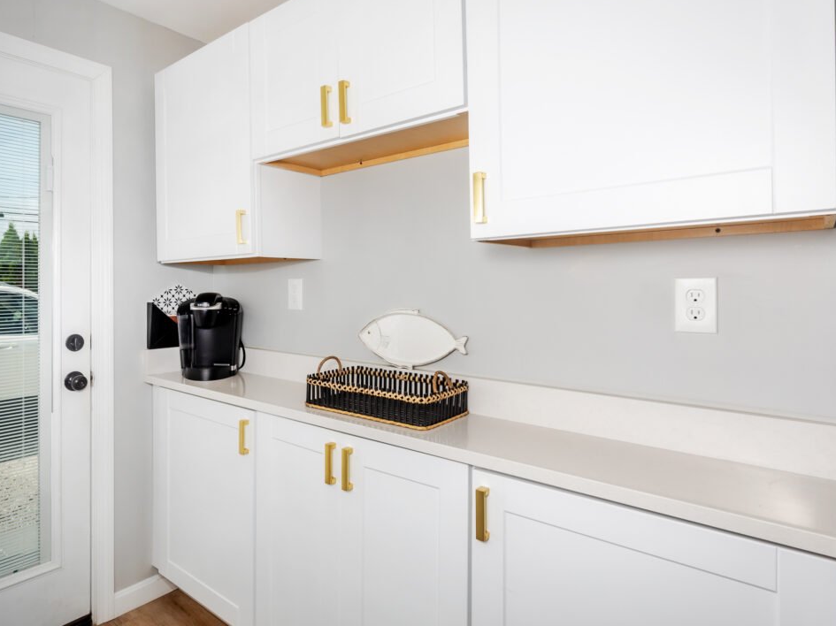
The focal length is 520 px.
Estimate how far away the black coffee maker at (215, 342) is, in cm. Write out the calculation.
Edge pixels: (211, 292), (211, 381)
True size ≈ 36.0 cm
Size in pixels = 381 − 292 = 89 px
Depth = focal length × true size ÷ size in pixels = 520 × 36.0 ÷ 89 = 210.3 cm
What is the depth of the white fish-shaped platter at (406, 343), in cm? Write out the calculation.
Edge pixels: (358, 333), (467, 353)
True size ≈ 37.0 cm
Size in pixels = √((467 − 358)² + (353 − 333)²) = 111 px
Depth = focal length × true size ÷ size in pixels = 520 × 37.0 ÷ 111 = 173.3 cm
